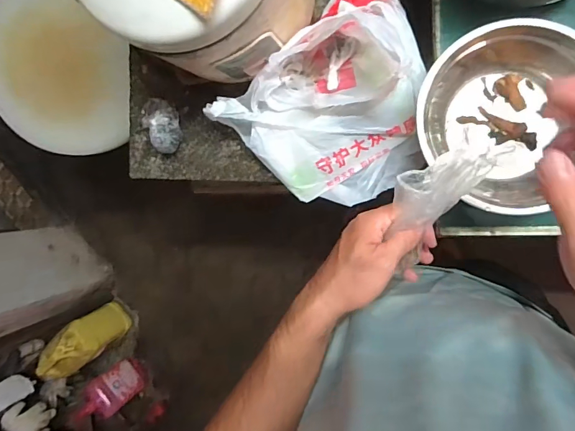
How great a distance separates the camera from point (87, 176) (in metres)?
1.607

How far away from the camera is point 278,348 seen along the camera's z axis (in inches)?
14.37

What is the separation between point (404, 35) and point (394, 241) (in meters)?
0.322

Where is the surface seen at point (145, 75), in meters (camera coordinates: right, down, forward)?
(-0.239, -0.240, 0.680)

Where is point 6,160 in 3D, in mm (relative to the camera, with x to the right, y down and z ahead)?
(-1076, -218, 1604)

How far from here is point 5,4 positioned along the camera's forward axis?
30.92 inches

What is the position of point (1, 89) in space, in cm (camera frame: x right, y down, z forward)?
(-56.6, -25.3, 82.0)

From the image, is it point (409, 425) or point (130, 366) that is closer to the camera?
point (409, 425)

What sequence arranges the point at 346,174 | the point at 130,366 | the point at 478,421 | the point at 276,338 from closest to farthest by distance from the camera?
the point at 478,421, the point at 276,338, the point at 346,174, the point at 130,366

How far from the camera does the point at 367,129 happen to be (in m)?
0.548

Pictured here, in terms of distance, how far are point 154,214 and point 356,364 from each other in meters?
1.326

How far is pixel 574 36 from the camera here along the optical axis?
0.425 m

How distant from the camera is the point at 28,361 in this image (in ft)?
5.044

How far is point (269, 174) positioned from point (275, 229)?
2.892ft

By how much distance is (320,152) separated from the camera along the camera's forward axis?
57.4 centimetres

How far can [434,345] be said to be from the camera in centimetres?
33.2

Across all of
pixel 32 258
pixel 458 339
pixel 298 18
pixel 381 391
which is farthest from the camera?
pixel 32 258

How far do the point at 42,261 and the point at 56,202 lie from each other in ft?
1.039

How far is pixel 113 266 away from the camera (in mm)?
1610

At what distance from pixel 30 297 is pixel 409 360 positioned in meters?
1.365

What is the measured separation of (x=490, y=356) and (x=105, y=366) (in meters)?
1.689
